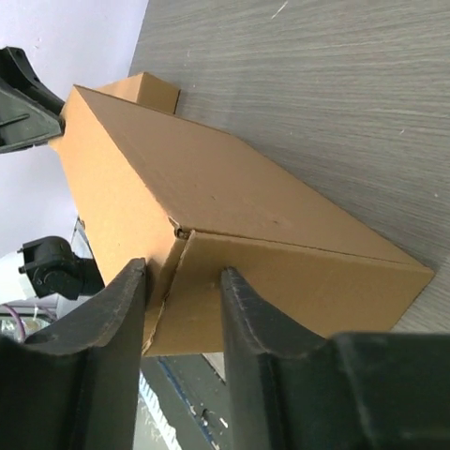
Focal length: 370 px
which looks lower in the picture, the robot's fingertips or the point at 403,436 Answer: In the picture, the point at 403,436 appears lower than the robot's fingertips.
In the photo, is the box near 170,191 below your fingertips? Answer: No.
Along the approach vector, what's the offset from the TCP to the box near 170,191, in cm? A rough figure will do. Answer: Around 3cm to go.
